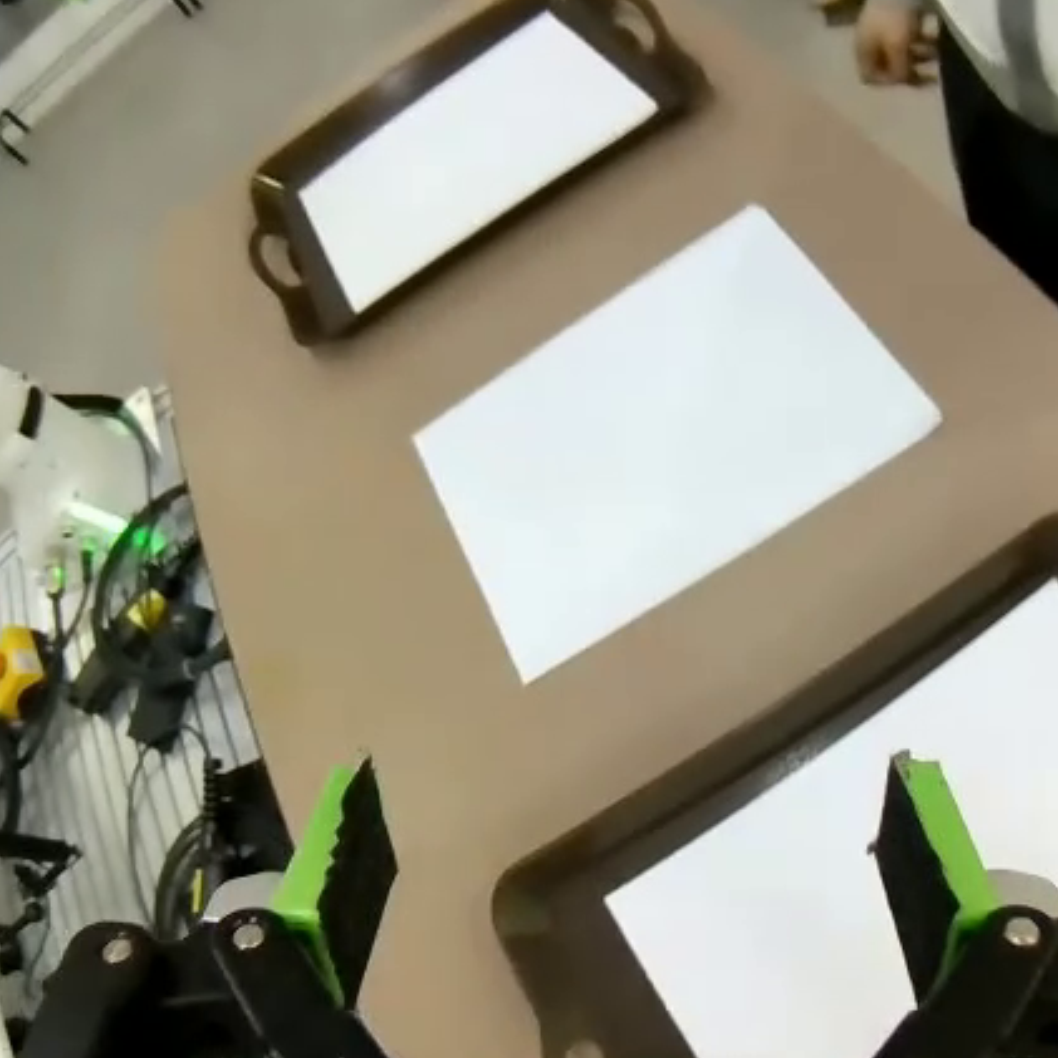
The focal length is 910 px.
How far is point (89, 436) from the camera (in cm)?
83.6
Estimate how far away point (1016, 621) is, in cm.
45.0
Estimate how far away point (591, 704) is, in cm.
51.9
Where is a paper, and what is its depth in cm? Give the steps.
Position in the image: (722, 398)
Opposite edges: (468, 562), (851, 312)
Size in the image = √((851 − 468)² + (562 − 312)²) = 457 px
True size ≈ 29.6 cm
Depth = focal length × true size / size in the image = 910 × 29.6 / 457 = 58.9 cm
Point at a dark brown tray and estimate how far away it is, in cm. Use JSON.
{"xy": [616, 21], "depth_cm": 74.9}
